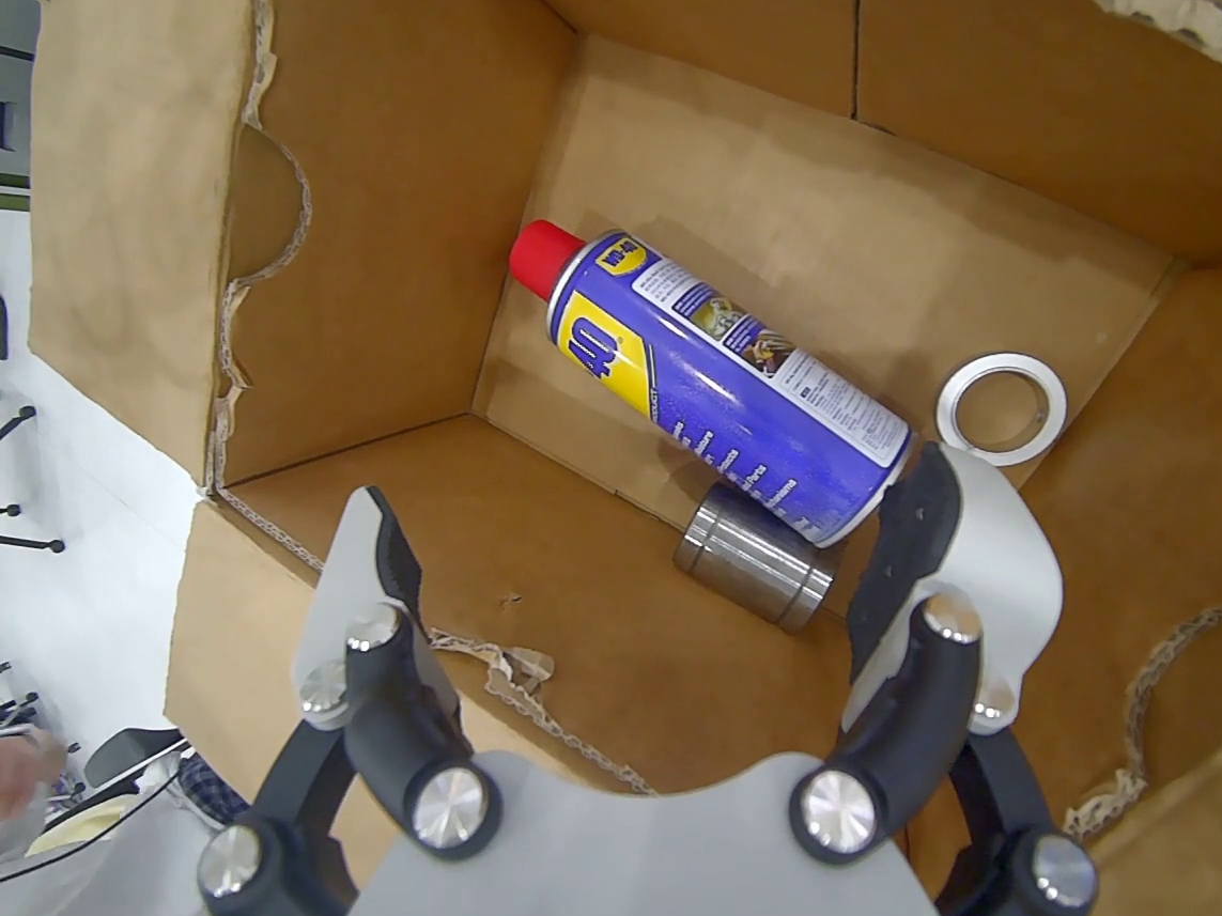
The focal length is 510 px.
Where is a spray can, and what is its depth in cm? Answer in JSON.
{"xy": [791, 432], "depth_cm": 20.0}
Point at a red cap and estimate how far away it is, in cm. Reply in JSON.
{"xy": [543, 248], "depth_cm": 22.8}
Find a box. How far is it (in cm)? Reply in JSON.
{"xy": [891, 135], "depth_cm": 20.8}
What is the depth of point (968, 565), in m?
0.078
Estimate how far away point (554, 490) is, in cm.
28.5
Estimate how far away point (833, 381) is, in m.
0.208
